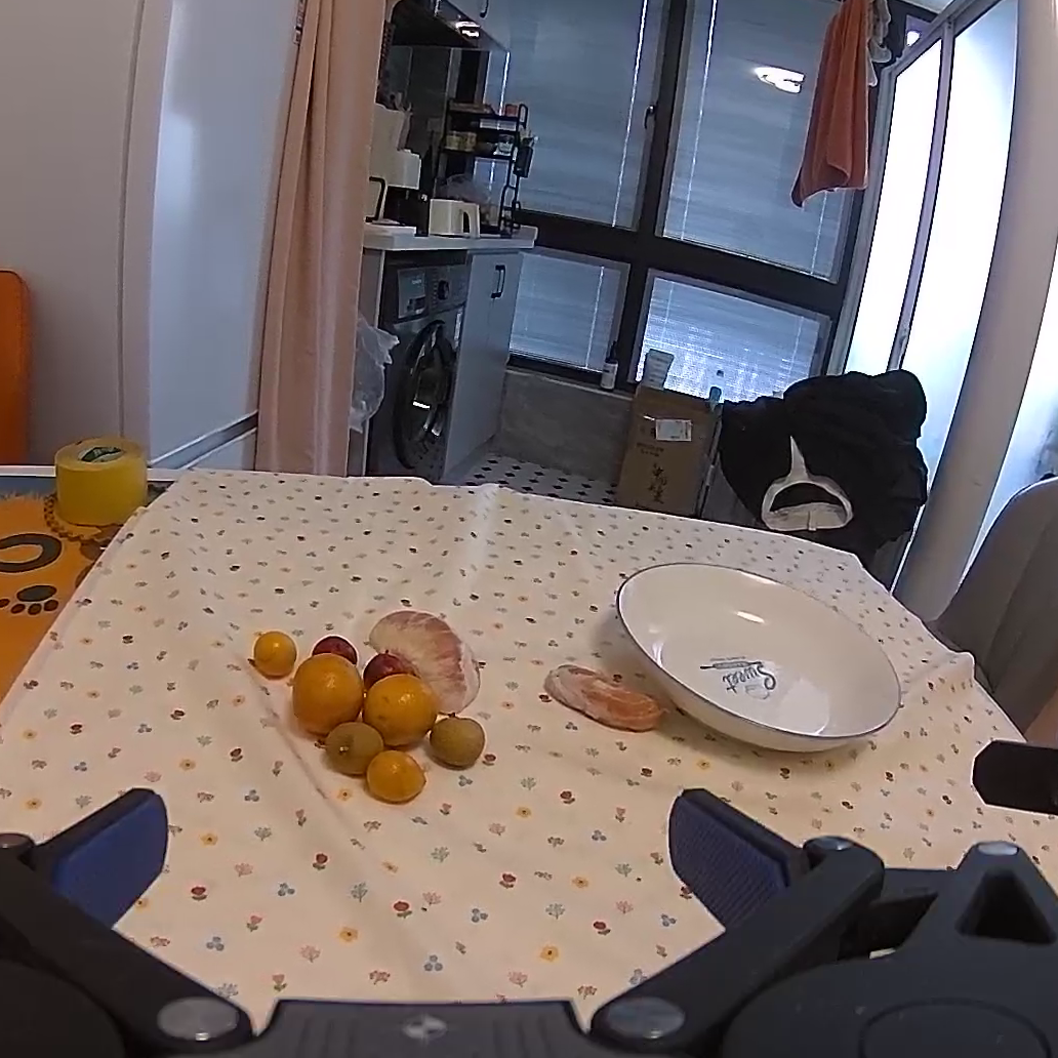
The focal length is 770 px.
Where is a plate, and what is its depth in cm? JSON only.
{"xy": [750, 653], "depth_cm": 51.5}
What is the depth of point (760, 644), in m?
0.52
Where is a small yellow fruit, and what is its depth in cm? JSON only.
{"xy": [398, 708], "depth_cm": 38.2}
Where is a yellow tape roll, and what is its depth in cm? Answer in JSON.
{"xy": [96, 477], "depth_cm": 56.6}
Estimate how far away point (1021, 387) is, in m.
1.06
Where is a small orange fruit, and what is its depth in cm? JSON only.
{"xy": [329, 690], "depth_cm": 38.3}
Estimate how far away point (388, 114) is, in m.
1.56
